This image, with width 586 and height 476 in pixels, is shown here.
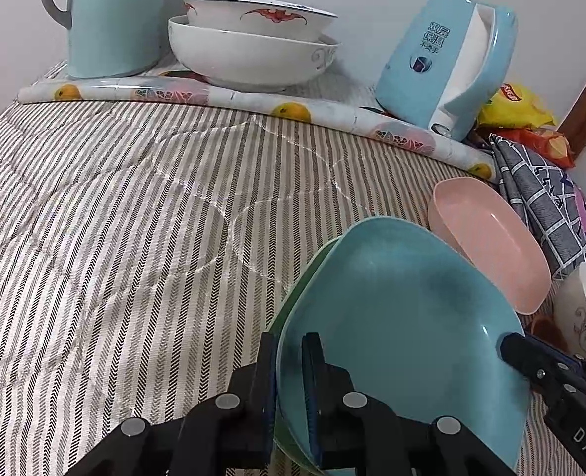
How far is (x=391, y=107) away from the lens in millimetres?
355

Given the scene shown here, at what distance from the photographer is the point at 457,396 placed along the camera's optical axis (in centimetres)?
13.8

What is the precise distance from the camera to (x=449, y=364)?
148mm

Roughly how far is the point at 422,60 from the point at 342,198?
224 mm

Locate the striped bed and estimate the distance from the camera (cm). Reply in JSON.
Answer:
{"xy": [95, 242], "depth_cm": 16.3}

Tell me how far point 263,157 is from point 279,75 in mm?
92

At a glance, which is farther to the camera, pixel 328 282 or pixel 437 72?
pixel 437 72

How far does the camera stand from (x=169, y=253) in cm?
17.3

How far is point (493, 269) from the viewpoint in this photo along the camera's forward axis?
0.242 meters

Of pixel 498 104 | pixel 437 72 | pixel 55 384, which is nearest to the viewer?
pixel 55 384

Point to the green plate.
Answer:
(289, 306)

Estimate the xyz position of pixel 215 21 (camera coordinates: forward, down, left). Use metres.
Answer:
(0.228, -0.206, 0.071)

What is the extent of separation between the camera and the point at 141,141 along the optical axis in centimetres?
22.8

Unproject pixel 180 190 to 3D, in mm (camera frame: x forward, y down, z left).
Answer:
(205, -34, 80)

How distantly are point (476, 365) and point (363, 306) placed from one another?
84mm

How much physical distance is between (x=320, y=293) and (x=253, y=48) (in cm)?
21.9

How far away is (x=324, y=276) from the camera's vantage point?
0.471 ft

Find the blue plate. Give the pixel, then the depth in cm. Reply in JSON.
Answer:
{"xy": [398, 316], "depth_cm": 15.6}

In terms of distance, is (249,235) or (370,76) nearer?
(249,235)

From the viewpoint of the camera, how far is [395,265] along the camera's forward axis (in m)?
0.167
